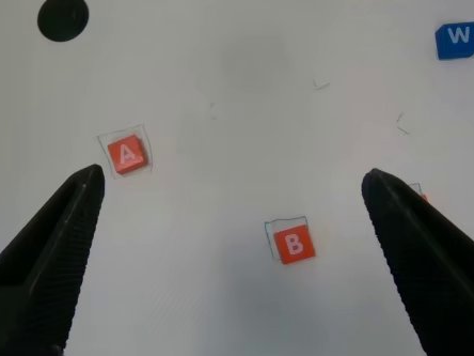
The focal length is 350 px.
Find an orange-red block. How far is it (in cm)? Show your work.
Pixel: (126, 150)
Edge pixels: (121, 139), (133, 169)
Apparent span = √((133 - 121)² + (169 - 139)²) = 32 px
True span ≈ 3.2 cm
Depth = focal length · true span / apparent span = 350 · 3.2 / 32 = 35.0 cm
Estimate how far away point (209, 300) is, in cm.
32.3
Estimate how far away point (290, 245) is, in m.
0.311
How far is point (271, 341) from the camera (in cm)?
31.4
